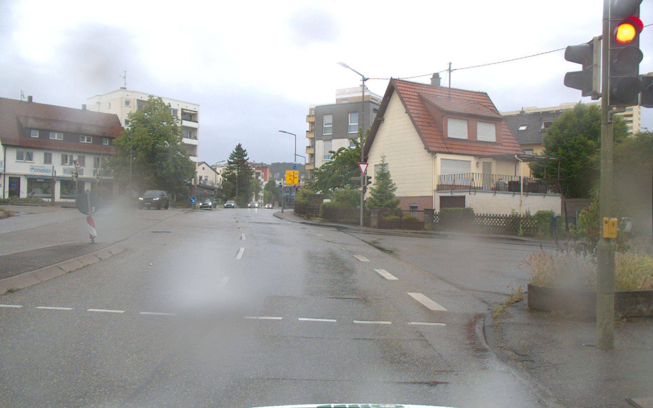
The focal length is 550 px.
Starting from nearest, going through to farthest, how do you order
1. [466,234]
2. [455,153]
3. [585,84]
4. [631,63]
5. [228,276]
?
1. [631,63]
2. [585,84]
3. [228,276]
4. [466,234]
5. [455,153]

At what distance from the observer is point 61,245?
14005 mm

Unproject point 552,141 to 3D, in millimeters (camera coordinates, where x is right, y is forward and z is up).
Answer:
(16319, 40688, 4186)

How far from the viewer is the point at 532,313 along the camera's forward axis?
717 centimetres

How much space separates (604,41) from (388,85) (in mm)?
30788

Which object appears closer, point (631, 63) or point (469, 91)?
point (631, 63)

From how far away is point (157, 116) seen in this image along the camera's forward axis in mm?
71433

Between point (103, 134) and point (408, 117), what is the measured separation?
56901 millimetres

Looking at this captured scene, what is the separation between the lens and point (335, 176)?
4171cm

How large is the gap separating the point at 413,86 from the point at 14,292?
31.0 metres

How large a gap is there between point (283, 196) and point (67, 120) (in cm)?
4214

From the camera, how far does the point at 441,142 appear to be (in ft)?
109

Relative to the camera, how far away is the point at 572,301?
6.89 metres

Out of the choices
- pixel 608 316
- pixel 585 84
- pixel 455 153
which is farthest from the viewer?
pixel 455 153

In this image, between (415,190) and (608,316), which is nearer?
(608,316)

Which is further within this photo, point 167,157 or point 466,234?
point 167,157

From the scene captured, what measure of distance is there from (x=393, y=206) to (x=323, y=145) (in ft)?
111

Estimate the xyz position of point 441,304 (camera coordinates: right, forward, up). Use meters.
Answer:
(1.68, 8.40, -1.52)

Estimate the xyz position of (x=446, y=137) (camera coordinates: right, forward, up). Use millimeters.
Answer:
(7048, 33878, 3731)

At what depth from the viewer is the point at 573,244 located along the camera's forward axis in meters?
8.14

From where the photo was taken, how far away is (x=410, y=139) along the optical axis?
1369 inches

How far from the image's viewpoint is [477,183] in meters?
34.2

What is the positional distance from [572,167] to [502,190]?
1170cm
